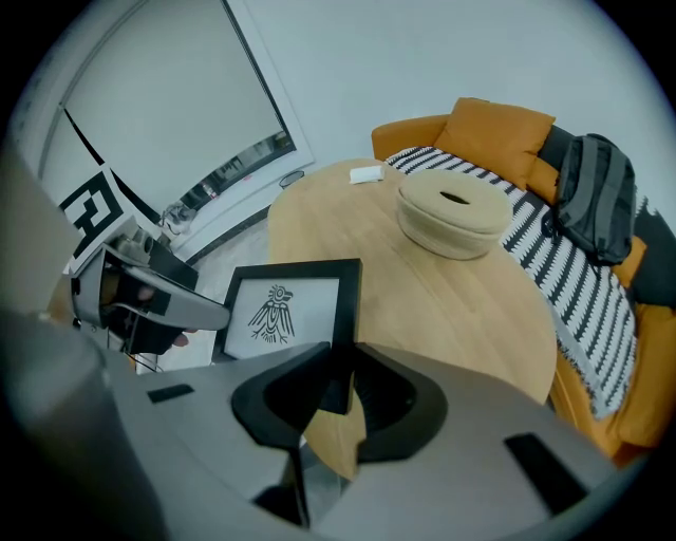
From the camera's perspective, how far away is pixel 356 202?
0.445 m

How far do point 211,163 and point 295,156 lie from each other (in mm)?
779

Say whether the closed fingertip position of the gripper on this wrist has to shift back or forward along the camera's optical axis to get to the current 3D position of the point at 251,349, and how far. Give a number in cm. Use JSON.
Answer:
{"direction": "forward", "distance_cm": 2.2}

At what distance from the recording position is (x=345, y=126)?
3.554 ft

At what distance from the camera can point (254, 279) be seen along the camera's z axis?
152 mm

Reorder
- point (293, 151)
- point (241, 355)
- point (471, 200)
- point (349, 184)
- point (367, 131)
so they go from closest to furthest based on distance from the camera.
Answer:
point (241, 355), point (471, 200), point (349, 184), point (367, 131), point (293, 151)

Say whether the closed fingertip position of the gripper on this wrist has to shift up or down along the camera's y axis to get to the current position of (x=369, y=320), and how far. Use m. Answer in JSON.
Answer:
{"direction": "down", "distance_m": 0.038}

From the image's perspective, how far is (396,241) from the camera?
1.086 feet

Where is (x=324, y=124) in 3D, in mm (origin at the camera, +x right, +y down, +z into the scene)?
(-143, -1165, 1036)

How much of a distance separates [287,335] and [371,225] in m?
0.319

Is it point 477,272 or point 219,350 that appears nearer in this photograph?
point 219,350

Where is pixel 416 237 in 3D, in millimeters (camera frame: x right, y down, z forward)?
(150, -60, 300)

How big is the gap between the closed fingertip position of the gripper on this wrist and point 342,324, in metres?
0.015

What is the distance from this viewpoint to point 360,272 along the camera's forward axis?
0.417ft

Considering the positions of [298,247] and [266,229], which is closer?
[298,247]

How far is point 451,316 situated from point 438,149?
881 mm

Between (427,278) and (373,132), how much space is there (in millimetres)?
762

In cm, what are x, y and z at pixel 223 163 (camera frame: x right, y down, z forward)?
(-107.2, -93.5, 108.4)

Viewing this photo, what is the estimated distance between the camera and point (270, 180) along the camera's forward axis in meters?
1.188

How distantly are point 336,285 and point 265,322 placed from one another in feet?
0.247

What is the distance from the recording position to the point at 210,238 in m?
1.350

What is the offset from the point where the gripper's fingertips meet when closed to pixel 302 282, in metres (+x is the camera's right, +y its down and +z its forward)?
(-0.028, -0.039, 0.030)

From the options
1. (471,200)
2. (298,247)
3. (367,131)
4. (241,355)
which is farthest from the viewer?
(367,131)

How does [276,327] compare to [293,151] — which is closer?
[276,327]

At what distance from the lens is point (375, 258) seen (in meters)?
0.323

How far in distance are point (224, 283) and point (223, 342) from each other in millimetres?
1311

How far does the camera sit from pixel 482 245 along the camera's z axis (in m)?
0.210
